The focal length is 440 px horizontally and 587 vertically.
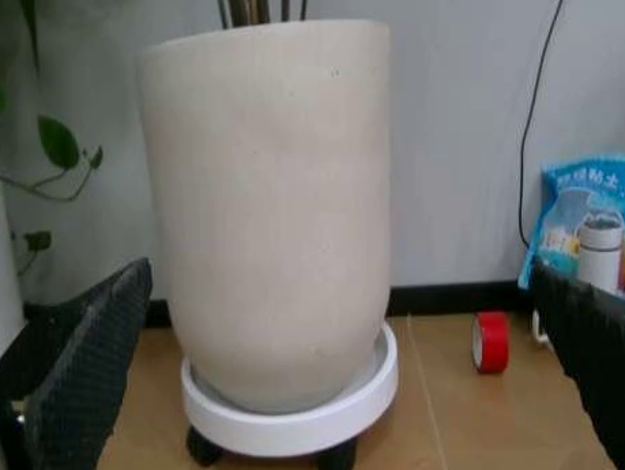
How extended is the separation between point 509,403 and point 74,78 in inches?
45.71

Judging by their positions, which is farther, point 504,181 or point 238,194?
point 504,181

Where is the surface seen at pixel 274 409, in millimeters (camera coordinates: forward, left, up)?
(653, 58, -197)

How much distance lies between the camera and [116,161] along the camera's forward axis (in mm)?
1149

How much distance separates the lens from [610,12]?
1.00m

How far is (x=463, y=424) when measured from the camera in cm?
76.6

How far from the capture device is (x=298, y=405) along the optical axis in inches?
25.70

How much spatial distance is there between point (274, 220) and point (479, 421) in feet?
1.56

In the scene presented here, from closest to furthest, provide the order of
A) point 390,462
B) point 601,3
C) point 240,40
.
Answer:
point 240,40
point 390,462
point 601,3

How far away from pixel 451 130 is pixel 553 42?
10.06 inches

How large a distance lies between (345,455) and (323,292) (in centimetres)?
21.2

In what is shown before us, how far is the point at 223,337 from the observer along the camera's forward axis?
615 mm

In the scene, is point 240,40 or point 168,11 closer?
point 240,40

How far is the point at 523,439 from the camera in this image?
72.8 cm

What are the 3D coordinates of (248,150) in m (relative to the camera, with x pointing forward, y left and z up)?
(0.557, 0.081, 0.079)

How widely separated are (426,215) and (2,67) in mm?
1140

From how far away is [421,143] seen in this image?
108.7 cm

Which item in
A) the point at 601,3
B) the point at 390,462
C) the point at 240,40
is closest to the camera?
the point at 240,40

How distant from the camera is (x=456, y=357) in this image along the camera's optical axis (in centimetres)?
94.9

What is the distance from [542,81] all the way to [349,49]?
2.194 feet

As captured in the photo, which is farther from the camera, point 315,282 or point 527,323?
point 527,323

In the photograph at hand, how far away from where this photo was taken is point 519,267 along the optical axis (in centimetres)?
111.2

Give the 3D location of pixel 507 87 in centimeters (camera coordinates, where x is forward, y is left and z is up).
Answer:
(104.9, -44.8, 25.3)
